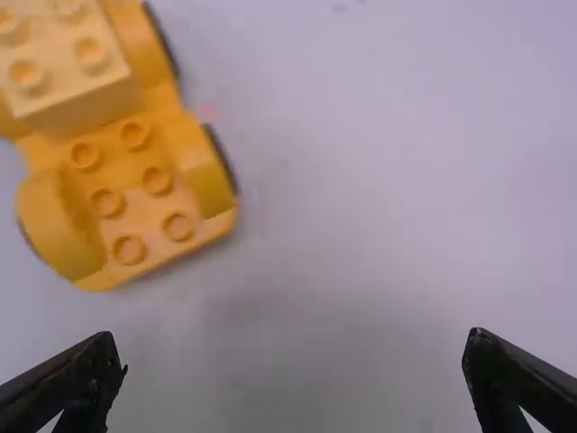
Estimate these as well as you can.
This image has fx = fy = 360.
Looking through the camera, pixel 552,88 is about 15.6 centimeters away.
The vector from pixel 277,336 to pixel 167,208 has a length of 5.9 centimeters.
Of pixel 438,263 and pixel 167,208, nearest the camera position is pixel 167,208.
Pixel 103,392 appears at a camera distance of 8.8 centimeters.
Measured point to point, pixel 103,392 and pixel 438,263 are 11.9 centimeters apart.
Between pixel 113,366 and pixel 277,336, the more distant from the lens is pixel 277,336.
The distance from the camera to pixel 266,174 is 13.4 centimeters.
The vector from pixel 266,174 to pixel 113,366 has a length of 8.0 centimeters.
